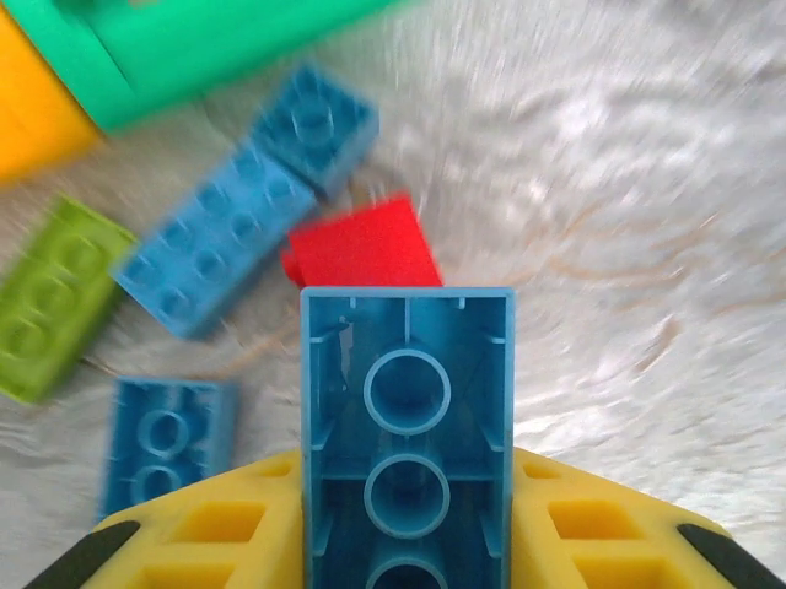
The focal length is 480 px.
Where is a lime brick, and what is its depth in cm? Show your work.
Pixel: (54, 295)
Edge pixels: (8, 274), (95, 331)
Size in the image = √((95 − 8)² + (331 − 274)²) = 104 px
True size ≈ 3.3 cm
Distance = focal length × true size ÷ size in the image = 480 × 3.3 ÷ 104 = 15.2 cm
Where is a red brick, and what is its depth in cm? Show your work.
Pixel: (362, 246)
Edge pixels: (287, 241), (426, 239)
Size in the image = √((426 − 287)² + (241 − 239)²) = 139 px
True size ≈ 4.2 cm
Distance = focal length × true size ÷ size in the image = 480 × 4.2 ÷ 139 = 14.5 cm
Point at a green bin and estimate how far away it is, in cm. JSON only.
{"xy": [184, 49], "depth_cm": 14.4}
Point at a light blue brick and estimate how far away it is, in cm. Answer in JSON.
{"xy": [407, 381], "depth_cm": 8.2}
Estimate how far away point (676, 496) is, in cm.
16.6
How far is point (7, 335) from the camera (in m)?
0.16
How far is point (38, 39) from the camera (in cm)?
12.9
